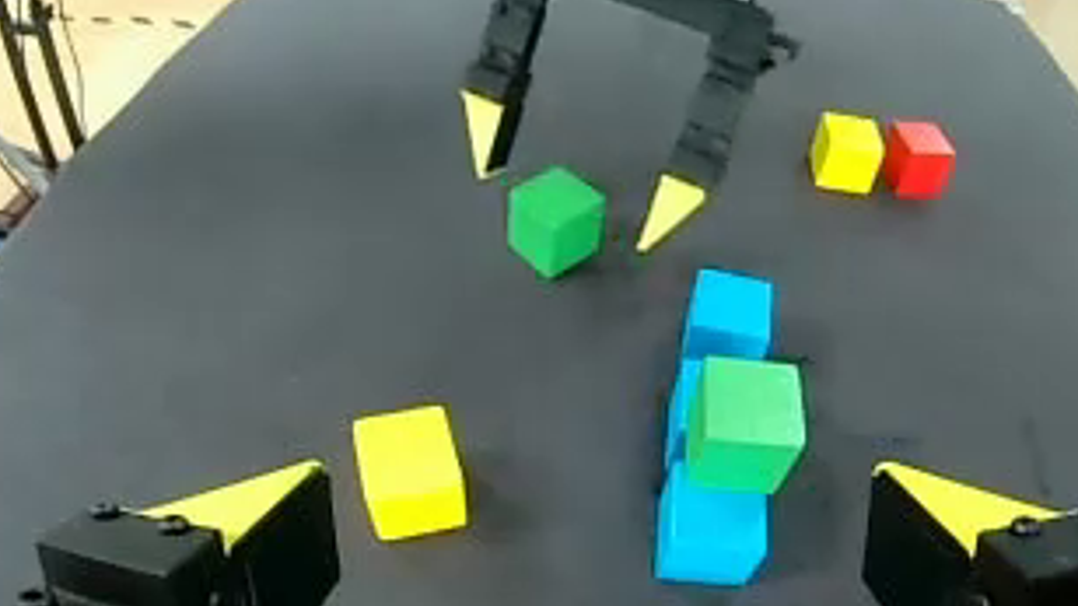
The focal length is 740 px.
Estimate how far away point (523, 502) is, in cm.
23.5
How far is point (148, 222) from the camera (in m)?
0.305
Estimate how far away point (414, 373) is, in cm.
27.0
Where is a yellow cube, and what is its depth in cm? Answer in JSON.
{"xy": [407, 453], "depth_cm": 20.9}
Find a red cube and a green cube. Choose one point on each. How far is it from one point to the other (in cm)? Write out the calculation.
Red cube: at (922, 155), depth ~ 38.0 cm
Green cube: at (750, 425), depth ~ 20.1 cm
Gap in the image plane ~ 15.5 cm
Depth gap = 38.0 - 20.1 = 17.9 cm
Straight-line distance = sqrt(gap in the image plane**2 + depth gap**2) = sqrt(15.5**2 + 17.9**2) = 23.7 cm
